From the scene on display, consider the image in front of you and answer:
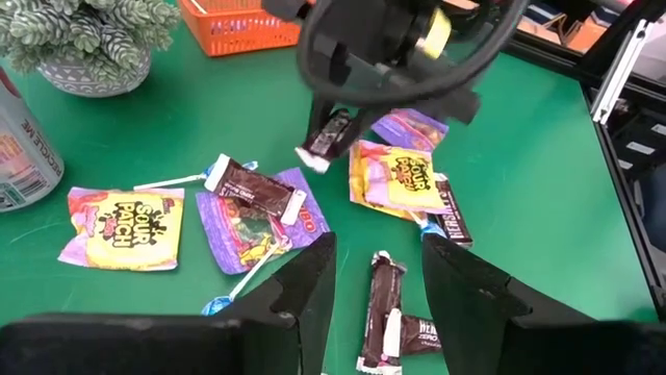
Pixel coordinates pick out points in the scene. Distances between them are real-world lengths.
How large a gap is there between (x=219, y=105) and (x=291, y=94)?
0.082 meters

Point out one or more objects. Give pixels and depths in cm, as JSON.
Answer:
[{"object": "brown bar", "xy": [383, 310], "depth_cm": 24.3}]

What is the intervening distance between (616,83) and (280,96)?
19.83 inches

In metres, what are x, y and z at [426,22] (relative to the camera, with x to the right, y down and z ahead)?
(0.055, -0.103, 0.206)

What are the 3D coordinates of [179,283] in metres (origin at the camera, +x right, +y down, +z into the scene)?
(-0.110, 0.066, 0.236)

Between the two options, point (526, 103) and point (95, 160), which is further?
point (526, 103)

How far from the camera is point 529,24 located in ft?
2.116

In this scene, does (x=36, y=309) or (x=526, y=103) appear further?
(x=526, y=103)

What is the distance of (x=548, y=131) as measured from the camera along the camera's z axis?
1.484 feet

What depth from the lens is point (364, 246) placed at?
0.286 m

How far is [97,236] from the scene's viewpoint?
8.86 inches

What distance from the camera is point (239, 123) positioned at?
34.0cm

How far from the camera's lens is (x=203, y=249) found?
0.836 ft

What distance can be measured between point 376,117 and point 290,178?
93mm

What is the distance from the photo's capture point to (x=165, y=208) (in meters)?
0.260

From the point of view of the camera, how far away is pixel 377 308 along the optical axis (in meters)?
0.244

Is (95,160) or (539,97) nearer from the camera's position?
(95,160)

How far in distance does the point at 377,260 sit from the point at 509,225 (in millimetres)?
158
